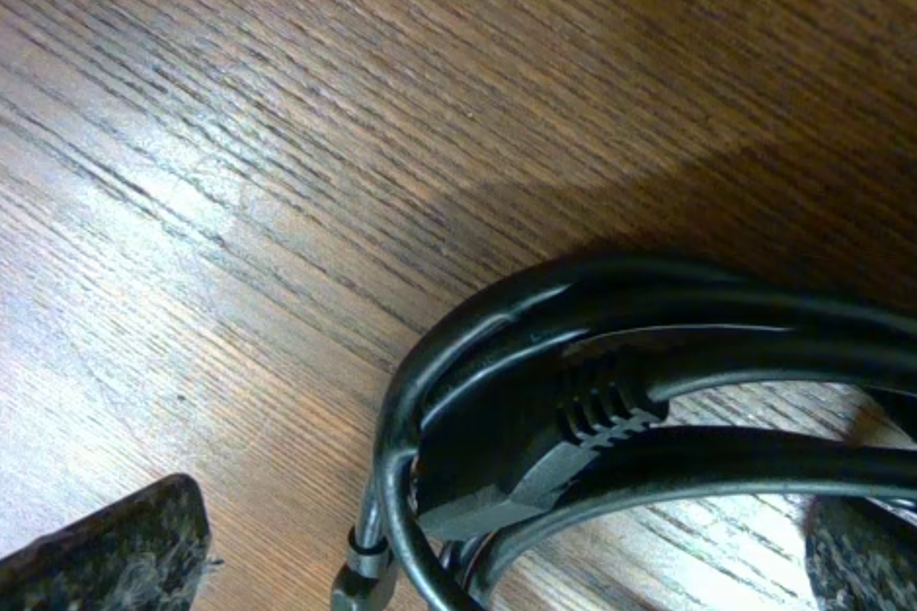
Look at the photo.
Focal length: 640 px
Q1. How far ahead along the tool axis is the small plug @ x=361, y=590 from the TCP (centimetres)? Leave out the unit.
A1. 1.6

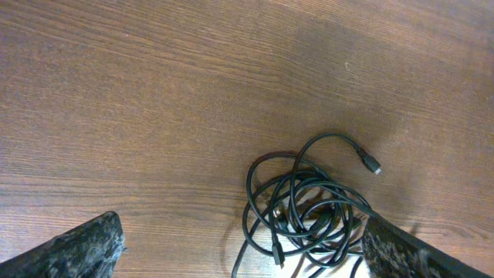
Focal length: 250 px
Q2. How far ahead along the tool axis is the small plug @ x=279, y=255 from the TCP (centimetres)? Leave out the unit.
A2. 12.4

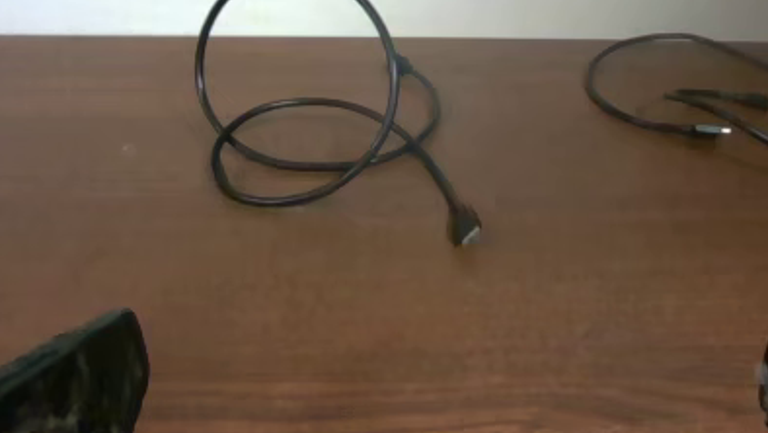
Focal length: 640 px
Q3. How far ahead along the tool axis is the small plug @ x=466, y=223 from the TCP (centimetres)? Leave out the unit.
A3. 24.4

